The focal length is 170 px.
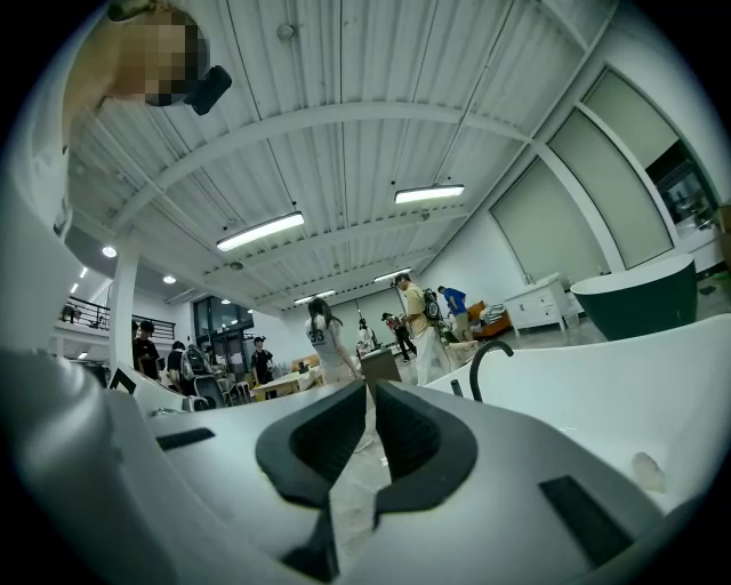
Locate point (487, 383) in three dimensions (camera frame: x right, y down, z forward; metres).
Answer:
(0.865, 0.645, 1.034)

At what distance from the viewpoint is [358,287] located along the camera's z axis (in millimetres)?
5231

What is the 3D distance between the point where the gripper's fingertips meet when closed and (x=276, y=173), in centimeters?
223.2

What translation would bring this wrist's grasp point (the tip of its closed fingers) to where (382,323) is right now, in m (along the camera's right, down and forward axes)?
(0.428, 0.831, 5.055)

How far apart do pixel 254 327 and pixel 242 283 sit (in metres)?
2.363

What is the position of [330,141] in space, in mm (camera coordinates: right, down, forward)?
(-384, -1578, 1415)

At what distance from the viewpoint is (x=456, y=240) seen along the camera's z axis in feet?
14.235

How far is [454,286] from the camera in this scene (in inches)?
198.18

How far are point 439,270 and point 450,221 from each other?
6.438 ft

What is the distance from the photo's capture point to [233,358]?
4838 millimetres

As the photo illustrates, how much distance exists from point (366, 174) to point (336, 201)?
0.574 metres

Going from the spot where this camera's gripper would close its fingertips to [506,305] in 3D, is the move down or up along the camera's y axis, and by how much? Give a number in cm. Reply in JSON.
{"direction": "down", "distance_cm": 15.3}

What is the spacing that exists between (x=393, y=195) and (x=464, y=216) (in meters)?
2.040

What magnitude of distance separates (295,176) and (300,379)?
8.790ft

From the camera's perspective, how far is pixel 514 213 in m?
2.521

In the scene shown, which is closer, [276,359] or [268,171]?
[268,171]

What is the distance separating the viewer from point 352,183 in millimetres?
2064

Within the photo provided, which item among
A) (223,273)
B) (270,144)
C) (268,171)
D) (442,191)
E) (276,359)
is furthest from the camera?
(276,359)

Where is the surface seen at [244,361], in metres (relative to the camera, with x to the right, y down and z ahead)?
(-4.109, 2.237, 4.866)

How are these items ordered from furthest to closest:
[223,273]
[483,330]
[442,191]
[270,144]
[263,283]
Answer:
[263,283] → [483,330] → [223,273] → [442,191] → [270,144]

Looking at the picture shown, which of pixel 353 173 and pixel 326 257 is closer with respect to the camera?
pixel 353 173

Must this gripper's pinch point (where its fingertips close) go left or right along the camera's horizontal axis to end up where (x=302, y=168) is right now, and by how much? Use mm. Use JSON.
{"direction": "left", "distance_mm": 731}

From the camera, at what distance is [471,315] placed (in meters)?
4.083

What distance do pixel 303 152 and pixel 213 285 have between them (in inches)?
122.27

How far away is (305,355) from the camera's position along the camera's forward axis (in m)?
5.063

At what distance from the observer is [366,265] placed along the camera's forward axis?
486.2 centimetres

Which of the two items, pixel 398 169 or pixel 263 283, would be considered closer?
pixel 398 169
